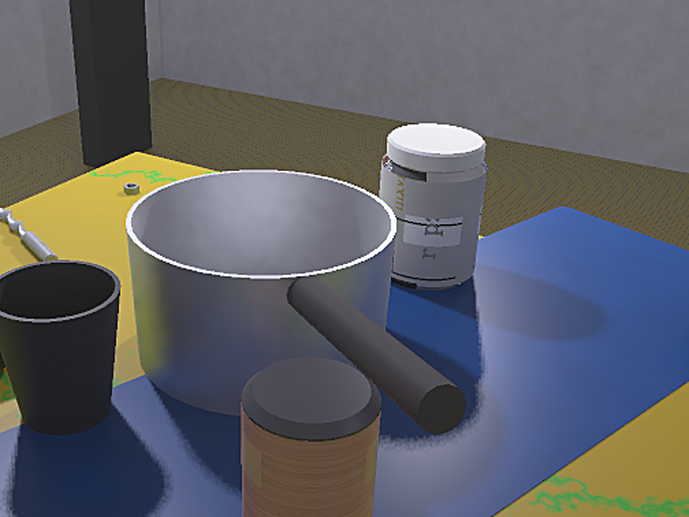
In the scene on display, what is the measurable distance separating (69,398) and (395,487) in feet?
0.62

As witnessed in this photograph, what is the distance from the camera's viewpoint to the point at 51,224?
799mm

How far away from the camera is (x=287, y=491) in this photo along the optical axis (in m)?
0.34

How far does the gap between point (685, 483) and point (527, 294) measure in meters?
0.23

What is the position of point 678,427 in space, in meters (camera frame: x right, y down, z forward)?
(0.202, 0.103, 0.574)

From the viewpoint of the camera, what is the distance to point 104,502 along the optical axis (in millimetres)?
484

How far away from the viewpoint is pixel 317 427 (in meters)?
0.33

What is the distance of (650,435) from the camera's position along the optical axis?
56.5 centimetres

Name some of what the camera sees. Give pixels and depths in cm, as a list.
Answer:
- cup (58, 350): 50.1 cm
- jar (434, 203): 68.3 cm
- can (306, 514): 34.4 cm

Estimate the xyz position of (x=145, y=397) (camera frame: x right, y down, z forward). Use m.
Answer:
(-0.123, 0.086, 0.573)

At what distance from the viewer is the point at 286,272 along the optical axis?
698 mm

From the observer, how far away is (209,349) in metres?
0.54

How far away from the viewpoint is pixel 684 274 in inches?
30.21
